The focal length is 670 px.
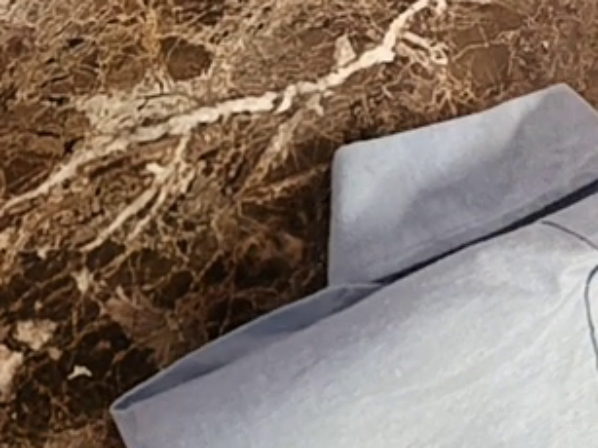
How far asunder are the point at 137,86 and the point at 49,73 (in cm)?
2.7

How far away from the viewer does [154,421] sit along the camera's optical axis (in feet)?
0.523

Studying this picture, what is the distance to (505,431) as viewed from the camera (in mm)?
193

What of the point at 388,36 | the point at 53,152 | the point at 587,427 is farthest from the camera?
the point at 388,36

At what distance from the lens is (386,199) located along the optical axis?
0.217m

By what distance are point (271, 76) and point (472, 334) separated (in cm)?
10.4

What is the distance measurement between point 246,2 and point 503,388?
0.152 meters

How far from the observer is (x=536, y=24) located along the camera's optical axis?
0.283m

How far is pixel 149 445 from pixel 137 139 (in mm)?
89

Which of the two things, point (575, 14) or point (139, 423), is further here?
point (575, 14)

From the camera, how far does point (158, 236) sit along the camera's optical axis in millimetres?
189

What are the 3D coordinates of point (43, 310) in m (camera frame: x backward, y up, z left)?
(-0.170, -0.024, 0.068)

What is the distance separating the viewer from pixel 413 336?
0.183m

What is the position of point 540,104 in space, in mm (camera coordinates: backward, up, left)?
(-259, 47, -100)

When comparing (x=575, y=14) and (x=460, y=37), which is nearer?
(x=460, y=37)

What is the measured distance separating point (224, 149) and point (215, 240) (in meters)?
0.029

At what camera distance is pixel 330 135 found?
0.221 metres

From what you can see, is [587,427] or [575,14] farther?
[575,14]

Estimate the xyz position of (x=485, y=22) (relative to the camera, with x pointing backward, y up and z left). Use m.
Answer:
(-0.268, 0.084, -0.081)

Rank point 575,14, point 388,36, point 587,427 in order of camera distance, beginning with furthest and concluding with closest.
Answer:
1. point 575,14
2. point 388,36
3. point 587,427

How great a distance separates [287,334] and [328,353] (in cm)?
1.3

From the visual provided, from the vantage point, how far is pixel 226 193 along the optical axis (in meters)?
0.201

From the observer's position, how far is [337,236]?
0.208 meters
